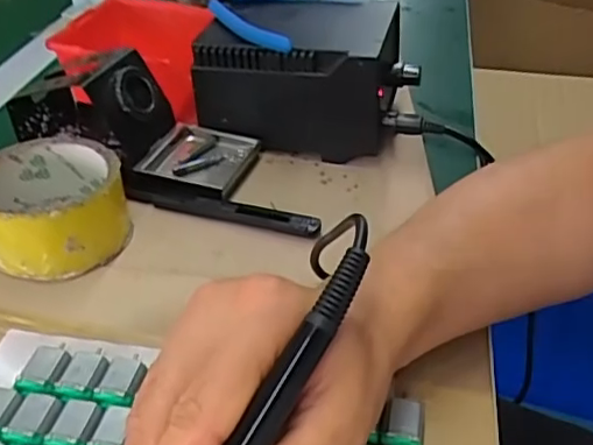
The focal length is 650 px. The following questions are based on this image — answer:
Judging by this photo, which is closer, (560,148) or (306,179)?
(560,148)

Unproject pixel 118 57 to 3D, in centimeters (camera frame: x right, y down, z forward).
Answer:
(-12.1, -11.2, 45.2)

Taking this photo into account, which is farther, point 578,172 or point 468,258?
point 578,172

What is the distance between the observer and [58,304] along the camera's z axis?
374 mm

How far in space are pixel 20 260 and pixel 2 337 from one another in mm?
48

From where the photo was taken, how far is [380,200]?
0.46m

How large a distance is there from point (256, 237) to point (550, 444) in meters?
0.28

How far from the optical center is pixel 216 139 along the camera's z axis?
494mm

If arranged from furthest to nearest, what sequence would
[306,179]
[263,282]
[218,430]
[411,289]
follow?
[306,179] > [411,289] > [263,282] > [218,430]

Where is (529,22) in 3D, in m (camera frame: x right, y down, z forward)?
(0.434, -0.373, 1.197)

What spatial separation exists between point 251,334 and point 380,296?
0.08 m

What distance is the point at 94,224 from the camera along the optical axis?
382 mm

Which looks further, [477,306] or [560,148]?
[560,148]

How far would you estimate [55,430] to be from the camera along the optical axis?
0.30 meters

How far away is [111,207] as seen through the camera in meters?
0.39

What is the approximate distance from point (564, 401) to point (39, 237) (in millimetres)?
1105

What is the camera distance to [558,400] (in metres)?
1.21

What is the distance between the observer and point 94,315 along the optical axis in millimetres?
369

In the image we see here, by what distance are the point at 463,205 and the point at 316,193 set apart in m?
0.14

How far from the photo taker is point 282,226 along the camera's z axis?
425 mm

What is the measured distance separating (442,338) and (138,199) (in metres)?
0.23

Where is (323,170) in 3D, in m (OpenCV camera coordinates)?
(0.020, -0.038, 0.484)

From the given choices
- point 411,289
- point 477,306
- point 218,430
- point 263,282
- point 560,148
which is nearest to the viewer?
point 218,430
